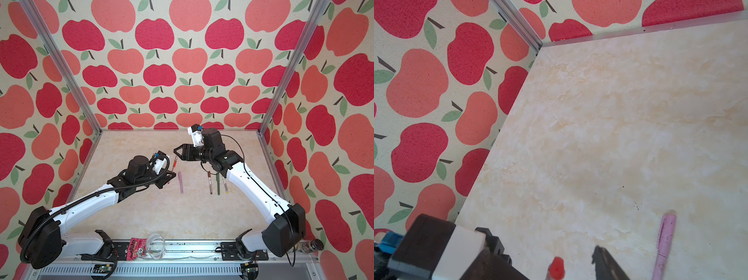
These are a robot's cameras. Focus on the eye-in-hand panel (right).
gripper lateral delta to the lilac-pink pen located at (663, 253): 7.1 in right.
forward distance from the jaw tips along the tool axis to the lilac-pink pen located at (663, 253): 5.0 in.
